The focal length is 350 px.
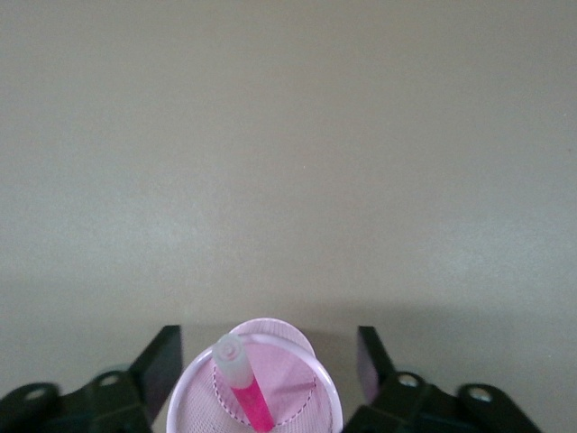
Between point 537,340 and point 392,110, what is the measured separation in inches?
8.77

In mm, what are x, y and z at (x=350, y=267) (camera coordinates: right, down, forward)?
(48, 38, 283)

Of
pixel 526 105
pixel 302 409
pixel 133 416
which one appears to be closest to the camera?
pixel 133 416

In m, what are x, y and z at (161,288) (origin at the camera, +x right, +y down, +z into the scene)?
(-0.103, 0.054, 0.277)

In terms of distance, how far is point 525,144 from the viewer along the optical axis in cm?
30.4

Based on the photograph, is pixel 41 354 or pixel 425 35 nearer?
pixel 41 354

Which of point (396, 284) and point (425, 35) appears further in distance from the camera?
point (425, 35)

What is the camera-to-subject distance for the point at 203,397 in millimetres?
226

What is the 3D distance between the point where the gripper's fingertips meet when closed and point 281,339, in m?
0.019

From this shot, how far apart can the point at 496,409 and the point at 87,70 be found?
36.8 cm

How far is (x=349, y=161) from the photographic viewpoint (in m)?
0.298

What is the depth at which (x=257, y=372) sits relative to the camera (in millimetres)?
262

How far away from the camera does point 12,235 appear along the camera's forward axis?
282 mm

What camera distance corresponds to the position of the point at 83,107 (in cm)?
30.1

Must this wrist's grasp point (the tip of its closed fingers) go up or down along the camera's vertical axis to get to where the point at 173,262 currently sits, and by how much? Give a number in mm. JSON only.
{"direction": "up", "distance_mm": 28}

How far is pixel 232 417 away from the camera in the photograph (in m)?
0.252

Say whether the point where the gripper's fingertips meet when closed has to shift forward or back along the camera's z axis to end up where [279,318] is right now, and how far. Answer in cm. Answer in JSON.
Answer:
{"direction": "forward", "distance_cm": 11.1}

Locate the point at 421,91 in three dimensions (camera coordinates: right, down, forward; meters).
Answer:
(0.116, -0.115, 0.310)

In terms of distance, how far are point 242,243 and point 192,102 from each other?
0.431 feet

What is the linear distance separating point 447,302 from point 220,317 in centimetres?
18.2

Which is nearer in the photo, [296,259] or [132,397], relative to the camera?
[132,397]

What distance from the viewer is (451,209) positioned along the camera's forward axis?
0.960ft

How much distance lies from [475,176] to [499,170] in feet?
0.072

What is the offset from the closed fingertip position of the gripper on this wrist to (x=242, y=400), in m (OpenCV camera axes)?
(-0.017, 0.039, 0.031)

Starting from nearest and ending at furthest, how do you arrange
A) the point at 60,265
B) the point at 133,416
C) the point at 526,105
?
the point at 133,416, the point at 60,265, the point at 526,105

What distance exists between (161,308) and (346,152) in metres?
0.199

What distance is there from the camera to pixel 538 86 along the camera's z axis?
313 millimetres
